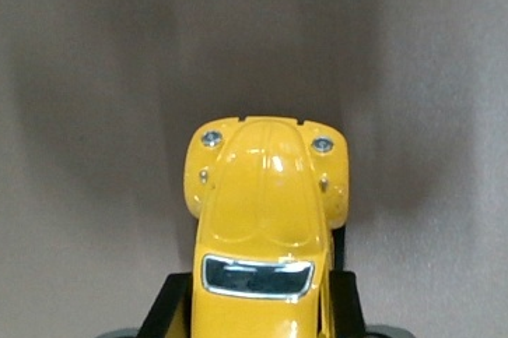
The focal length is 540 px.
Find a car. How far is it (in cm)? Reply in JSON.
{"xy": [263, 284], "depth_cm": 13.1}
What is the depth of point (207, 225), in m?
0.137
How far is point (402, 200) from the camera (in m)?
0.162
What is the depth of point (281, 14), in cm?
15.5
